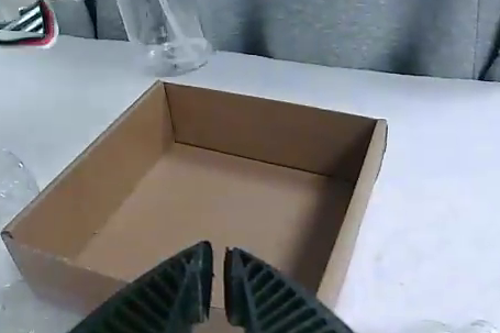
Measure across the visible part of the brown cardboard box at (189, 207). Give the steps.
Real span ~ 15.3 cm
Endpoints: (50, 185), (356, 234)
Span in pixels = sqrt((356 - 50)**2 + (234 - 185)**2) = 310 px
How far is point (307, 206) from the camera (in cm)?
30.2
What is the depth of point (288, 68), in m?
0.43
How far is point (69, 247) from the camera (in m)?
0.27
